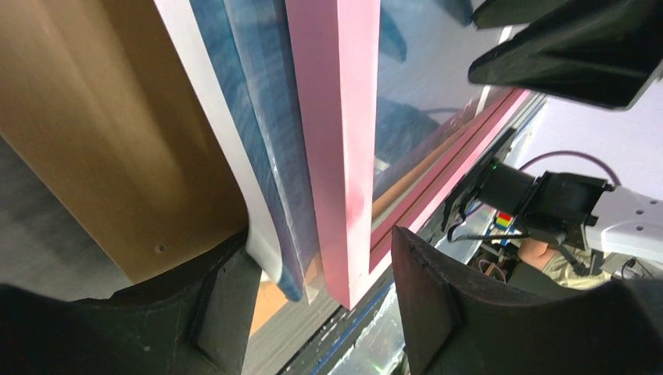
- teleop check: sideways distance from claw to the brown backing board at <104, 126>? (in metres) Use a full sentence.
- The sideways correction needed to align the end effector with the brown backing board at <104, 126> is 0.056m to the left.
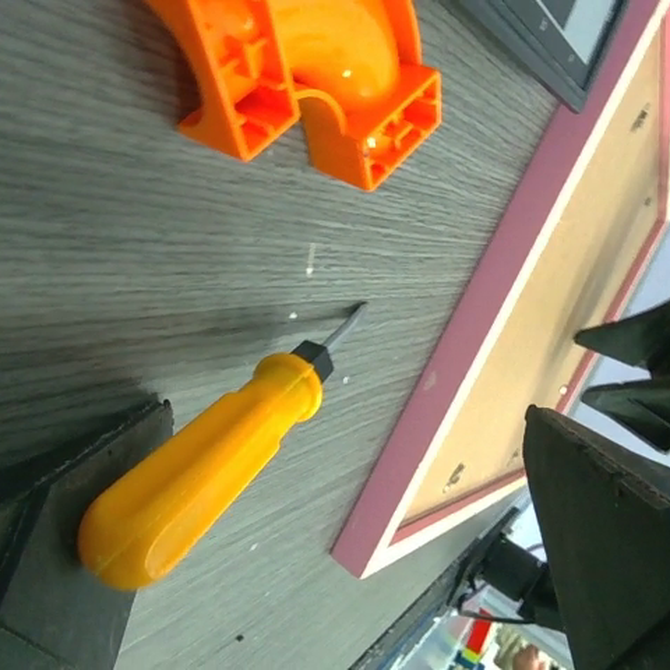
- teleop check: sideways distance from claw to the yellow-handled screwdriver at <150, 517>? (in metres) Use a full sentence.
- The sideways correction needed to align the end effector with the yellow-handled screwdriver at <150, 517> is 0.033m to the left.
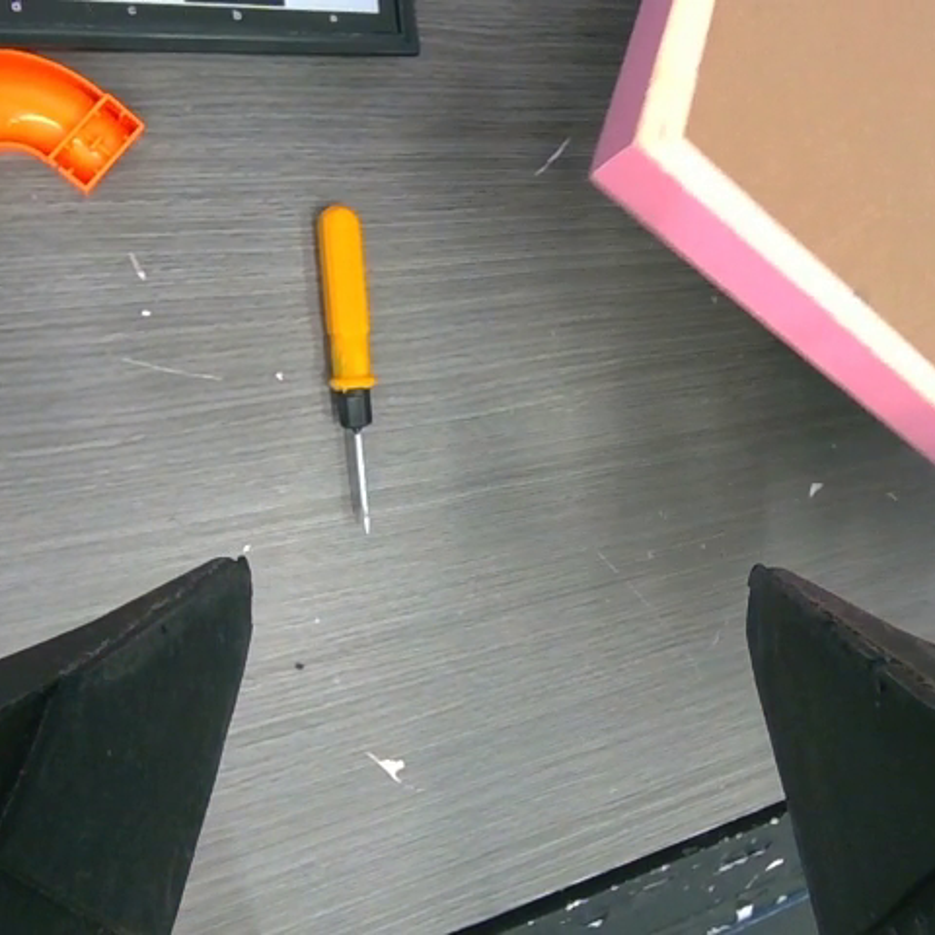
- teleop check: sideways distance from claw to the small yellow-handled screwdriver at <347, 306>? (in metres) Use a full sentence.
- The sideways correction needed to align the end effector with the small yellow-handled screwdriver at <347, 306> is 0.063m to the left.
